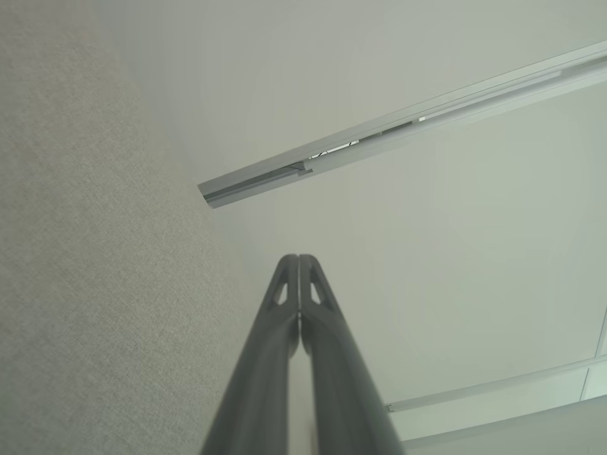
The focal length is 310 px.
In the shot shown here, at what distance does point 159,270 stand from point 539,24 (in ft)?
2.53

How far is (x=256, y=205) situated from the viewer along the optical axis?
746mm

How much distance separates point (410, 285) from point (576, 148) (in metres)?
0.51

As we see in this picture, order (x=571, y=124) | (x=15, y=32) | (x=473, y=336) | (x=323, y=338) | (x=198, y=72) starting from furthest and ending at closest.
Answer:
(x=473, y=336), (x=571, y=124), (x=198, y=72), (x=15, y=32), (x=323, y=338)

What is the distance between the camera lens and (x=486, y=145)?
0.69m

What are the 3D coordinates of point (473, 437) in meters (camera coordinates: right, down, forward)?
(0.591, 0.728, 1.011)

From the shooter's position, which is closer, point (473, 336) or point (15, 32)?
point (15, 32)

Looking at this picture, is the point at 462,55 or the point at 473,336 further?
the point at 473,336

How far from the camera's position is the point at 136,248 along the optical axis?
9.48 inches

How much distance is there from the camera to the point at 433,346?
998mm

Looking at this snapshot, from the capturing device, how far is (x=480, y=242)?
0.81 metres

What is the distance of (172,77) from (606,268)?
48.68 inches

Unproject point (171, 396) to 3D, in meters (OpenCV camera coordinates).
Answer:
(-0.098, 0.126, 0.222)

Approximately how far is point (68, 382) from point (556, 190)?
973mm

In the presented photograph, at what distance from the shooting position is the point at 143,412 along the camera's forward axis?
7.64 inches

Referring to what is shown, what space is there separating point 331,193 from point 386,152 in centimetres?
15.2

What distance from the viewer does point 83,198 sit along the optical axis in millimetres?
207

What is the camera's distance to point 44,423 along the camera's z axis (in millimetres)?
138

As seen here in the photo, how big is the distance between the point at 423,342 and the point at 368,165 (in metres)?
0.64

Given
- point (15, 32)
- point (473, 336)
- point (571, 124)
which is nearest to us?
point (15, 32)

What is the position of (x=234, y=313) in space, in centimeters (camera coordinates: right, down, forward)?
(-8.2, 10.4, 36.9)

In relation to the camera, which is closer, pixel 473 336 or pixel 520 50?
pixel 520 50

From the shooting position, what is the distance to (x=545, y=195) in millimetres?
755
